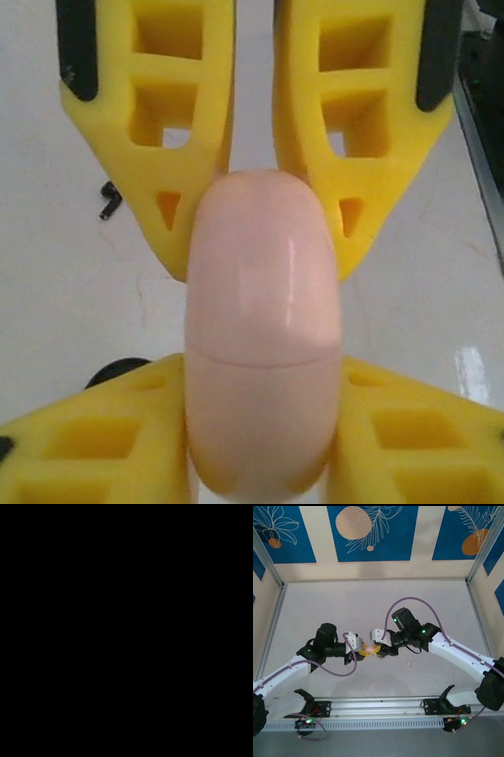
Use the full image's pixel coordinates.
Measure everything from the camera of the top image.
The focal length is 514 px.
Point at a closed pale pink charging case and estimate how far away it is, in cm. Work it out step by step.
Pixel: (263, 310)
Endpoints: (185, 336), (341, 336)
Apparent span = 341 − 185 = 156 px
Actual span ≈ 1.9 cm
Depth = focal length × actual span ÷ apparent span = 514 × 1.9 ÷ 156 = 6.3 cm
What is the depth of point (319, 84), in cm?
7.7
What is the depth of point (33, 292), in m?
0.321
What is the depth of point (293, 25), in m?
0.075
